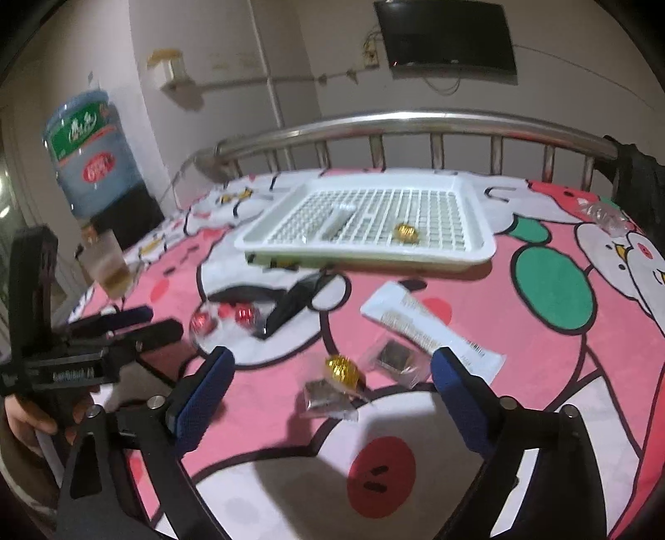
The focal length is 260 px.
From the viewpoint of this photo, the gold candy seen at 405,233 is 27.8 centimeters away.
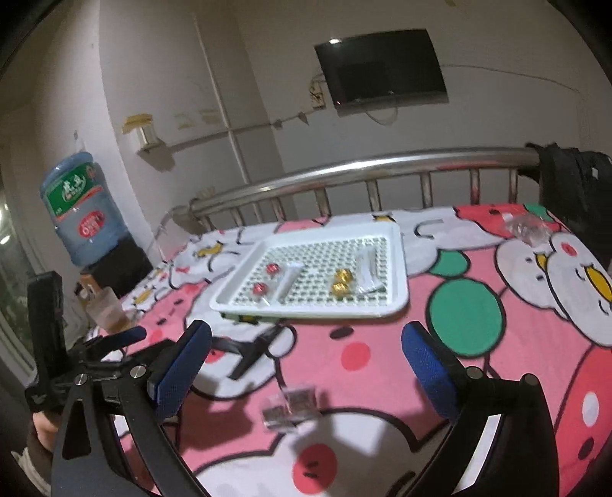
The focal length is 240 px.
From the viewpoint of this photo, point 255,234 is 66.8 centimeters away.
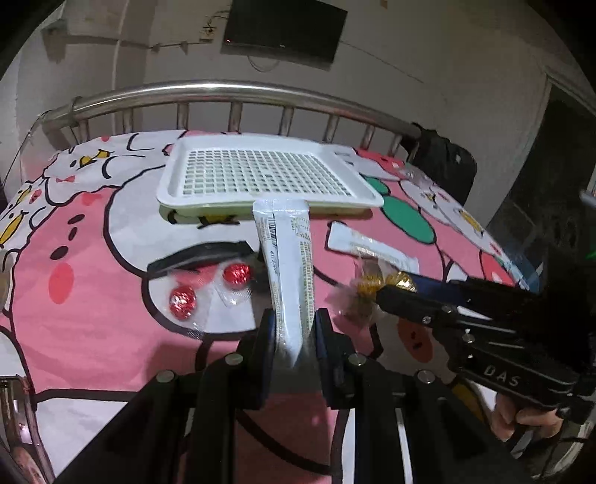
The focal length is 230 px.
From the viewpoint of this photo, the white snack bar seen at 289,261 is 13.6 centimeters away.
